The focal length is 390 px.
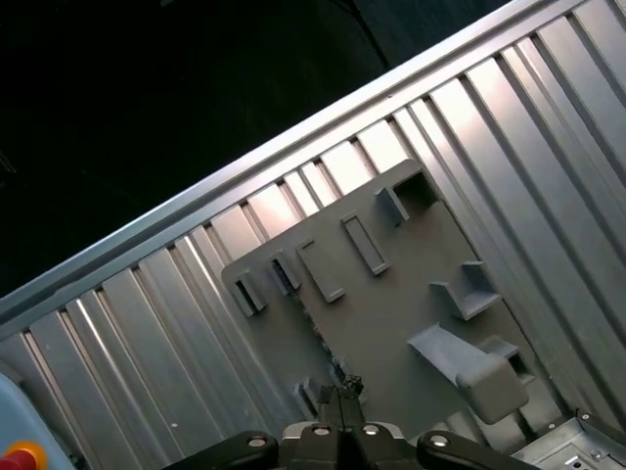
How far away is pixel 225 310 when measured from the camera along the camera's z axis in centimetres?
35.8

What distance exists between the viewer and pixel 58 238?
118.9cm

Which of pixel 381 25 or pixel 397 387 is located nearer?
pixel 397 387

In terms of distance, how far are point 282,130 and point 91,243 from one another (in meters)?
0.687

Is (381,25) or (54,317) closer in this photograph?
(54,317)

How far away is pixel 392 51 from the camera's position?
47.76 inches

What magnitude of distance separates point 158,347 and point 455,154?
329 millimetres

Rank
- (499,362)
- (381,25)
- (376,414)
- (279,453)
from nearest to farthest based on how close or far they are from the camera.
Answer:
(279,453)
(499,362)
(376,414)
(381,25)

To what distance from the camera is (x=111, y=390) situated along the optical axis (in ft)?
1.168

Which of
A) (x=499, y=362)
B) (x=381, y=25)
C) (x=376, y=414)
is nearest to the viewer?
(x=499, y=362)

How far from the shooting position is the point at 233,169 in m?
0.364

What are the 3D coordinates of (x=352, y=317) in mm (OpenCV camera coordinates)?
(37, 70, 349)

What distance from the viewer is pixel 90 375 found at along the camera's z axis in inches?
13.95

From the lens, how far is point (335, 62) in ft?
3.958

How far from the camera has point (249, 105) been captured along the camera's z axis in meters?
1.204

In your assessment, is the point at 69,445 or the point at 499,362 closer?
the point at 499,362

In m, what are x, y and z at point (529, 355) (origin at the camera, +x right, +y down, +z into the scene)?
(0.196, 0.104, 0.346)

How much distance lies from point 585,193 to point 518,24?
172 mm

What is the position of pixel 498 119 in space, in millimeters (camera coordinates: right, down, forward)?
(176, -113, 362)

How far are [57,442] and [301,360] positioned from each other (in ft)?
0.714

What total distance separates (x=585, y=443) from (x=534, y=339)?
0.090 metres

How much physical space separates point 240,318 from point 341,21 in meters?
1.161

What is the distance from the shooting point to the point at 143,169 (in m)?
1.194
